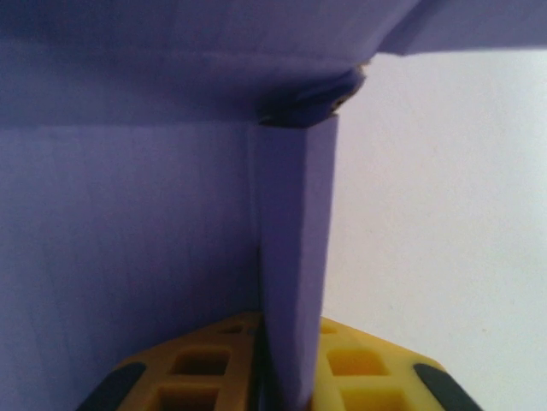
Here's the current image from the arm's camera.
Now determine: point [225, 377] or point [463, 235], which is farther from the camera?
Point [463, 235] is farther.
Now determine: point [398, 129] or point [452, 260], which is farther from the camera?
Point [452, 260] is farther.
What distance is point [435, 205] from the camera at? Roughly is fine.
The camera is 121 mm from point [435, 205].
depth from camera for point [478, 196]
Roughly is fine.
Depth: 133 mm.
From this vantage point, how far off is point [455, 191]? Roughly is fine.
Close to 125 mm.
